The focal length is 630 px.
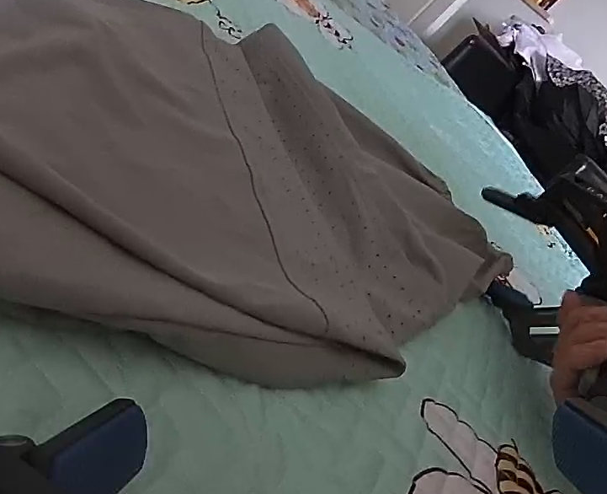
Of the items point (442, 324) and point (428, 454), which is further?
point (442, 324)

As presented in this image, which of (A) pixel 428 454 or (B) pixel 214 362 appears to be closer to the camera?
(B) pixel 214 362

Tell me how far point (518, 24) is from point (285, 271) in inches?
86.17

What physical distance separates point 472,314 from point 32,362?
1.045 feet

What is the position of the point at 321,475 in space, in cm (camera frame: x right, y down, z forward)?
(0.5, 7.9, 20.7)

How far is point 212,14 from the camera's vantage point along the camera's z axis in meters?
0.482

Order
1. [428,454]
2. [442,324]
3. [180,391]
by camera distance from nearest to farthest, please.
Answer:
[180,391], [428,454], [442,324]

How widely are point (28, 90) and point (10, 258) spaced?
9.0cm

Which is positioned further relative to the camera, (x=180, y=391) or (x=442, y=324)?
(x=442, y=324)

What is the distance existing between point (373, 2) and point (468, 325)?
3.656 feet

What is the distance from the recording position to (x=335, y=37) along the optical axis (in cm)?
75.4

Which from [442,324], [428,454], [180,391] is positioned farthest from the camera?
[442,324]

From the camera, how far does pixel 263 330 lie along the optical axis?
0.218 metres

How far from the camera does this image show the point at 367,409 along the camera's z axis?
253 millimetres

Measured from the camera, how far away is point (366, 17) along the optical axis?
1113mm

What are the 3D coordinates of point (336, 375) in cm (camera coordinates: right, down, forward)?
(1.3, 5.1, 24.5)

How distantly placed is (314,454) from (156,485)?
6.9cm

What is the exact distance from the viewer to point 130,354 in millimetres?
187

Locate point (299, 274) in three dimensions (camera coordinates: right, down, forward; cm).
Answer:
(-0.2, 1.1, 26.3)

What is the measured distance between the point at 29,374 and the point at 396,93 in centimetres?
68.1

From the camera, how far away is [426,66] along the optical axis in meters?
1.132

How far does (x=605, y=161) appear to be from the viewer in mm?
1740

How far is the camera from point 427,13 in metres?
2.793
